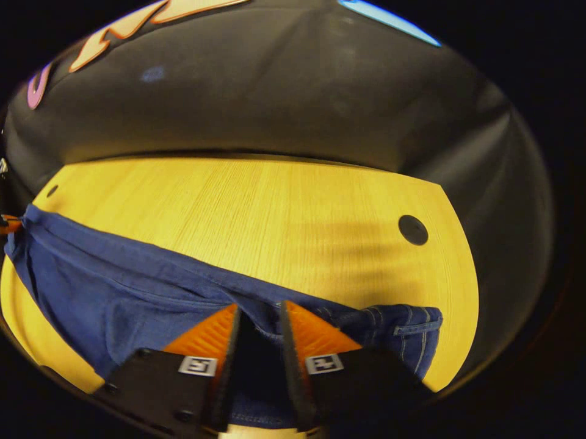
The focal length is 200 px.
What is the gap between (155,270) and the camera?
16.0cm

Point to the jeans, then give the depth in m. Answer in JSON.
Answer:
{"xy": [114, 286], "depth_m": 0.131}

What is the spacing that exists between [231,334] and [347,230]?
18.1 centimetres

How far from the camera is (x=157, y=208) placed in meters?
0.222

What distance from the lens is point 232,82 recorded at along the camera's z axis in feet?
0.653

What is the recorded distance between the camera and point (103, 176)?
0.261 m

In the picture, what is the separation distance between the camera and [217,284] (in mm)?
161

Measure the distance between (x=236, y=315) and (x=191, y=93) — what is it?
32.4 cm

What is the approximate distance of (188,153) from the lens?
0.309 meters

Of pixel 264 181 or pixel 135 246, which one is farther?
pixel 264 181

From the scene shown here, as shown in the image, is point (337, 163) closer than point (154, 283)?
No

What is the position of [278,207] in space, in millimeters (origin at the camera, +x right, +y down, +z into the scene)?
(-18, -17, 242)

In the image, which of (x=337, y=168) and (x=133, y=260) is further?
(x=337, y=168)

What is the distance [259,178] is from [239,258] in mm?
139

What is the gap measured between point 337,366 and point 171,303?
15.0cm

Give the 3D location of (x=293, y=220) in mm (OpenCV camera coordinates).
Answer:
(1, 1, 232)

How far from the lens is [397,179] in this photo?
320 mm

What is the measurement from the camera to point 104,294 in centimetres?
12.0
